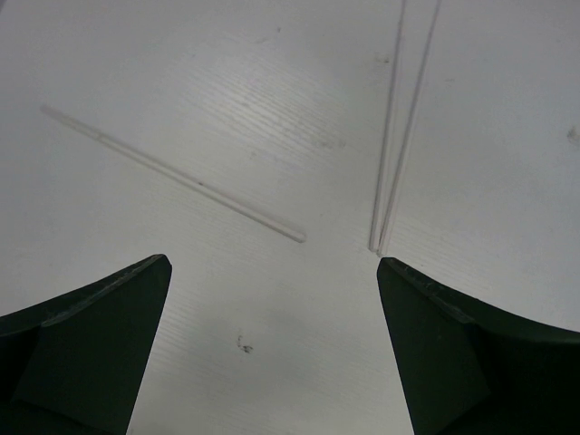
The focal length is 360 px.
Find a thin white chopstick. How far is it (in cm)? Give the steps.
Location: (118, 145)
Opposite edges: (40, 107), (305, 239)
Apparent span = sqrt((305 - 40)**2 + (239 - 107)**2) = 296 px
Actual span ~ 23.2 cm
Distance from the camera = focal length * actual span / apparent span = 360 * 23.2 / 296 = 28.2 cm
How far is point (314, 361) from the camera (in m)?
0.305
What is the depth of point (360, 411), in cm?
31.2
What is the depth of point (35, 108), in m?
0.269
